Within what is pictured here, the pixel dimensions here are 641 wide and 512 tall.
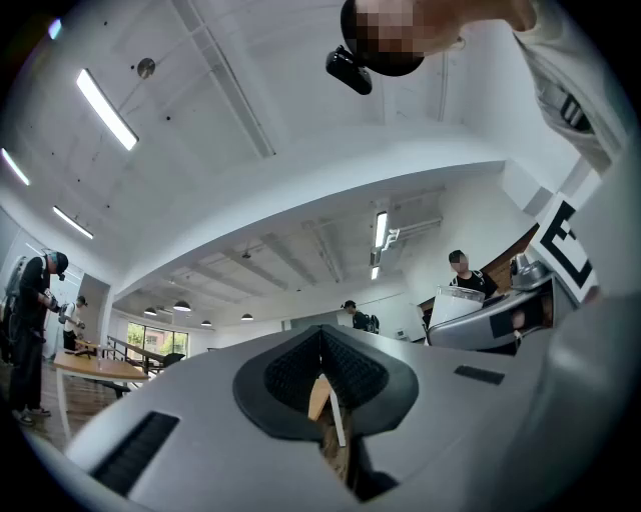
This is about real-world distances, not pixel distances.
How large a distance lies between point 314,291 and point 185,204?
5853 mm

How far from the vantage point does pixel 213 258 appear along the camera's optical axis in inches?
167.42

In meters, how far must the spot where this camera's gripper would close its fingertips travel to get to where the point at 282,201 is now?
1.428

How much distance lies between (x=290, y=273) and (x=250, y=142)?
4.877 m

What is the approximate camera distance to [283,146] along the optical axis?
80.67 inches

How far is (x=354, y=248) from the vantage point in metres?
4.527

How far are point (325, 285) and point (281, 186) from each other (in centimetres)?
588.8

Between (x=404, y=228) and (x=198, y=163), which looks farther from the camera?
(x=404, y=228)

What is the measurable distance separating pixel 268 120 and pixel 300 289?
6536 mm

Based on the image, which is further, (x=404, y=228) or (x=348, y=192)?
(x=404, y=228)

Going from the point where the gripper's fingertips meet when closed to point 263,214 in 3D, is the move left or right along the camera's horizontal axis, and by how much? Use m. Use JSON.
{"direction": "left", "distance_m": 0.531}

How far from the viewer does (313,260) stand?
17.909ft

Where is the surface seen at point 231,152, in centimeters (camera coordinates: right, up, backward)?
(-143.1, 167.2, -201.6)

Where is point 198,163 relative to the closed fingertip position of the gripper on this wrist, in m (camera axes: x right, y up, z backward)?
(-2.078, 1.618, -1.863)

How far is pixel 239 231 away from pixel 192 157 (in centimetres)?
197.8

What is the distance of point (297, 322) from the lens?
21.456 ft

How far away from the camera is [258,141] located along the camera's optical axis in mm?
1805

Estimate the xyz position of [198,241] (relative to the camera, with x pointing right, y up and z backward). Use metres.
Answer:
(-1.482, 0.155, -1.584)

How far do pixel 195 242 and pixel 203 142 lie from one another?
1644 millimetres

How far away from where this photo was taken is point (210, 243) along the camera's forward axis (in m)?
1.477

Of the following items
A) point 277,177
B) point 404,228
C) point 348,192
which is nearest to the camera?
point 348,192

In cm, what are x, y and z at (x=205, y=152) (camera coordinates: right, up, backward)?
(-185.9, 167.3, -186.7)

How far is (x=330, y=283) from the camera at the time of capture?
691.9cm

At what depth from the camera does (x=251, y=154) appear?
2137 mm

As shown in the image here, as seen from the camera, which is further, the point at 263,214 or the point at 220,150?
the point at 220,150

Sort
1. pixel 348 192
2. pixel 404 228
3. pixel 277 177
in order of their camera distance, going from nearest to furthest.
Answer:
1. pixel 348 192
2. pixel 277 177
3. pixel 404 228
